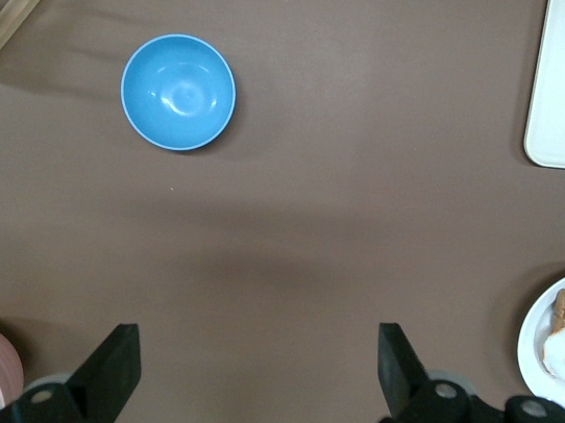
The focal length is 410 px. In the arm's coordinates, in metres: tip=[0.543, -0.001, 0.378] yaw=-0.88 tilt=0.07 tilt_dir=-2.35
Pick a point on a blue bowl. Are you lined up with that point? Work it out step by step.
Blue bowl: pixel (176, 85)
Spot straight below the gripper: (276, 180)
Offset right in the image ≈ -0.123 m
Offset up in the image ≈ 0.125 m
Image right, in the arm's axes = (cos(yaw), sin(yaw)) = (cos(-0.88), sin(-0.88)) = (0.637, -0.771)
Image up, in the arm's axes = (-sin(yaw), cos(yaw)) = (0.771, 0.637)
Move = offset right × image right + offset up × image up = -0.123 × (0.637, -0.771) + 0.125 × (0.771, 0.637) = (0.018, 0.174) m
Goal = tip + move = (0.543, -0.001) + (0.018, 0.174) = (0.561, 0.173) m
Length of the move = √(0.018² + 0.174²) = 0.175 m
Lined up (within 0.02 m)? 0.175 ≥ 0.02, so no
